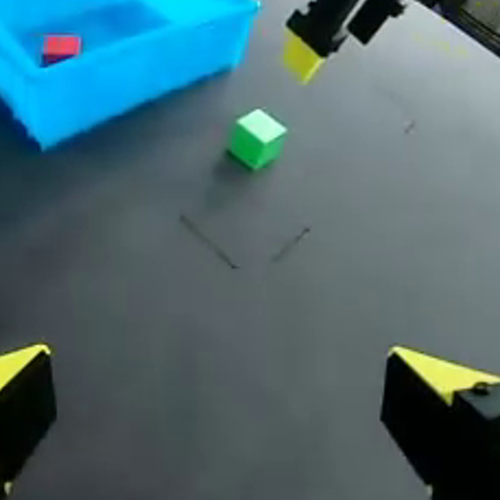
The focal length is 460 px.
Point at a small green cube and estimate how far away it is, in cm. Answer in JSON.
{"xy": [256, 134], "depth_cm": 33.4}
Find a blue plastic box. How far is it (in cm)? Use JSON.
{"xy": [184, 44], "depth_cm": 35.4}
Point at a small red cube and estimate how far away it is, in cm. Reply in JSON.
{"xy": [57, 46], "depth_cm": 34.4}
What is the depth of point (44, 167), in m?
0.308
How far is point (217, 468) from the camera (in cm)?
20.3
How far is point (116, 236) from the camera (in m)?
0.284
